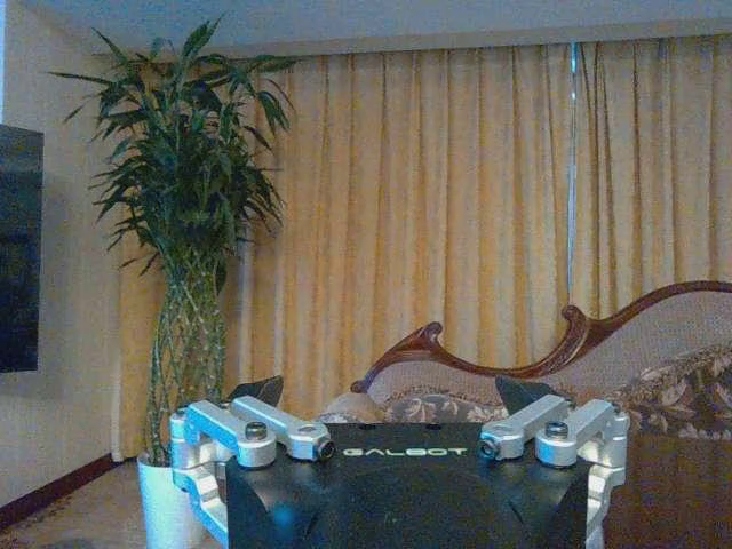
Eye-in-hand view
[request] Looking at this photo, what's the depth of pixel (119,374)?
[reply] 2.58 m.
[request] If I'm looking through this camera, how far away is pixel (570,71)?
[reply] 2.36 m.
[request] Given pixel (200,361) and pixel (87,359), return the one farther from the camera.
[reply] Pixel (87,359).
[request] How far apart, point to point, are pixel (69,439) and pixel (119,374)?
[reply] 0.43 m.
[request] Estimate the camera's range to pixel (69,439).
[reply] 2.25 m.
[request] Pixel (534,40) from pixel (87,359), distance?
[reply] 2.90 m.
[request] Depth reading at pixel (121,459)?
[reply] 2.55 m.
